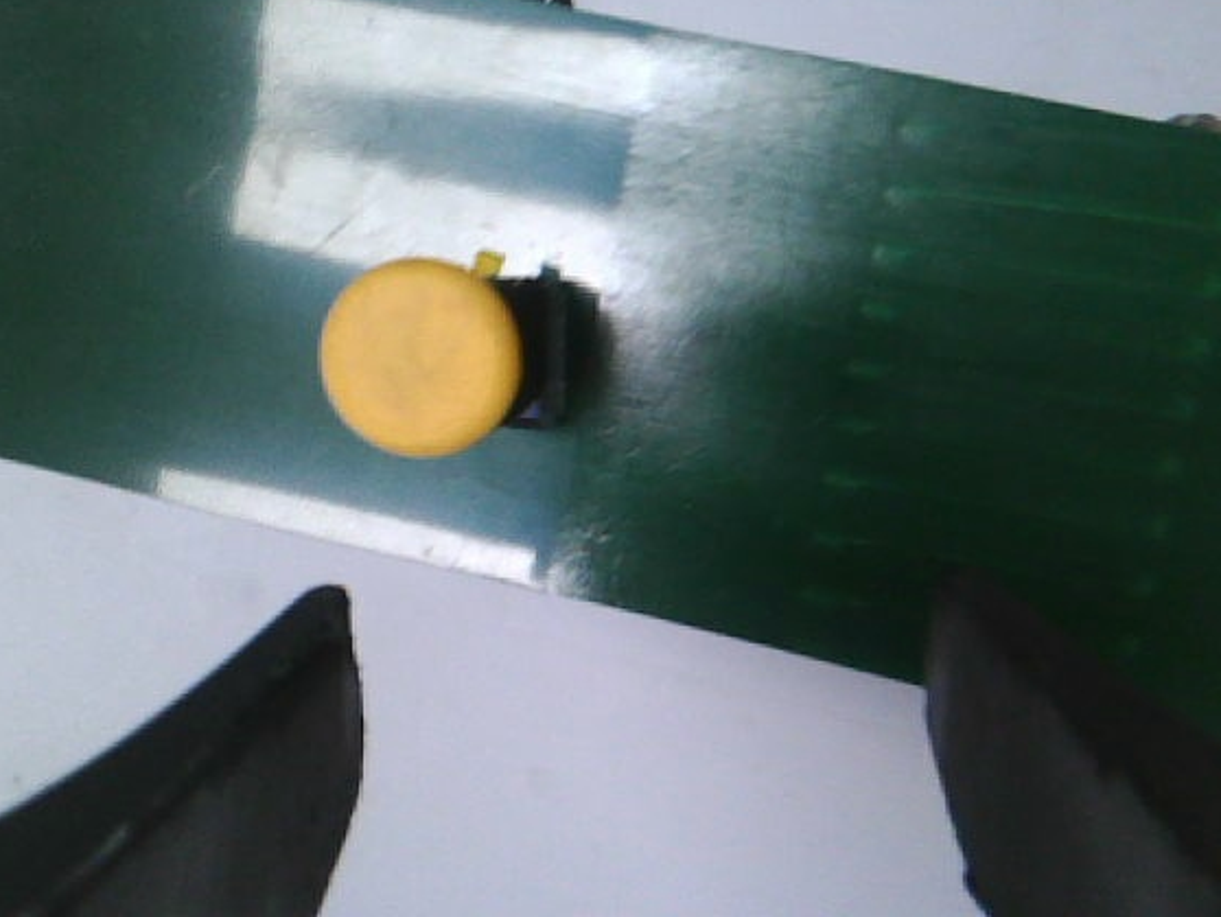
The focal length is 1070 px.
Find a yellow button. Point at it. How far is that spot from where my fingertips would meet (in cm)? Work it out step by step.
Where the fingertips would meet: pixel (664, 662), depth ≈ 11.7 cm
Yellow button: pixel (421, 342), depth ≈ 15.2 cm
Forward = object depth − fingertip depth = 15.2 − 11.7 = 3.5 cm
Right of the fingertips ≈ -3.3 cm
Down from the fingertips ≈ -3.5 cm
Straight-line distance = √(forward² + right² + down²) = √(3.5² + (-3.3)² + (-3.5)²) = 5.9 cm
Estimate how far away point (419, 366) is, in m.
0.152
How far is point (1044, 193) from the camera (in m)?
0.258
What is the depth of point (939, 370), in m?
0.263
